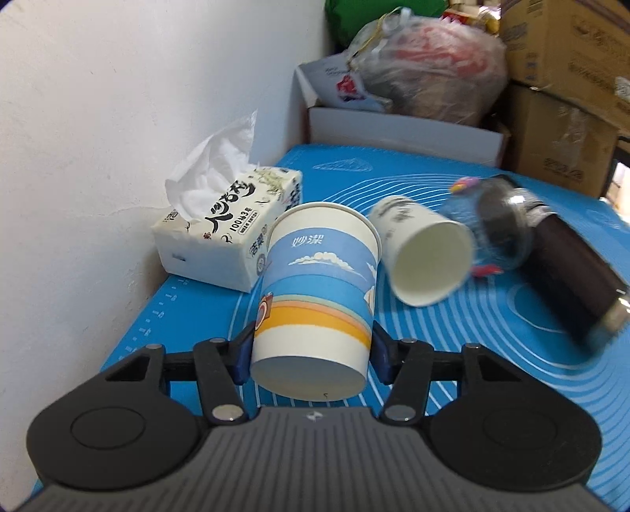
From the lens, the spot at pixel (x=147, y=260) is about 9.1 in away.
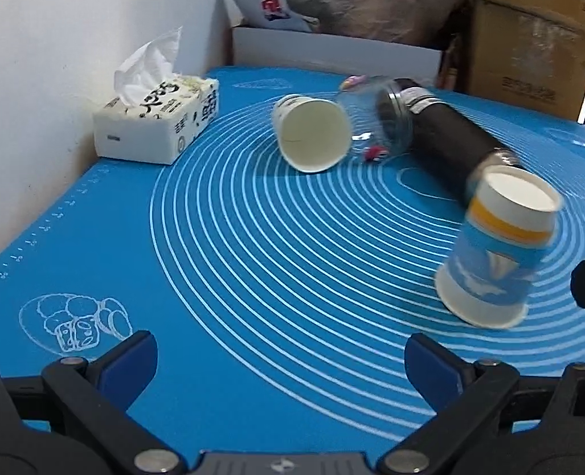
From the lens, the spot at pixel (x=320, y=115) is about 14.6 in away.
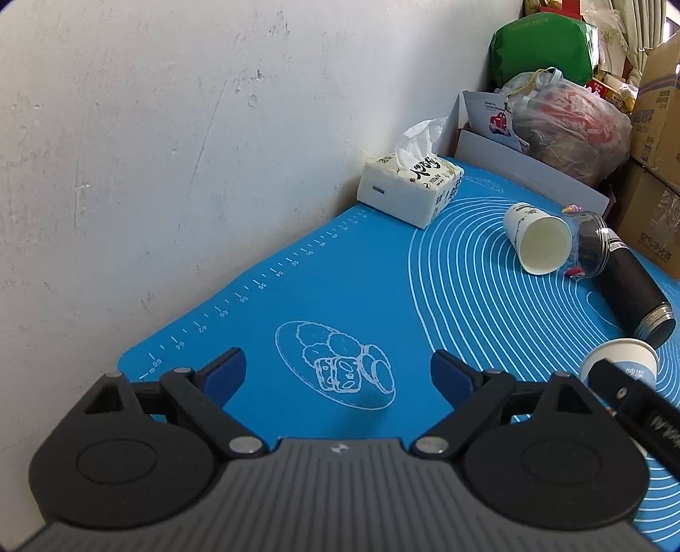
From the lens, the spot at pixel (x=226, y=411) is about 6.1 in away.
